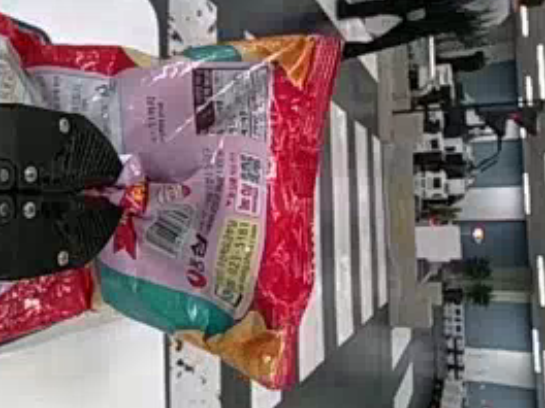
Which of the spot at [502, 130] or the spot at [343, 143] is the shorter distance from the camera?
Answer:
the spot at [343, 143]
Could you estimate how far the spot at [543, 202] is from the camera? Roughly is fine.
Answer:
34 ft
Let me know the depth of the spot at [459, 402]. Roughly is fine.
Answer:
36 ft
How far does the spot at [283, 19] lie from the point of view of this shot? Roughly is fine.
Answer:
10 ft
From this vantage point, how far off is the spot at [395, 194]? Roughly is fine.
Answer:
23 ft
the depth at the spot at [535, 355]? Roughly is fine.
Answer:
42 ft
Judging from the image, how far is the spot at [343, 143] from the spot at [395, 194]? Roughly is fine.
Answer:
9 ft
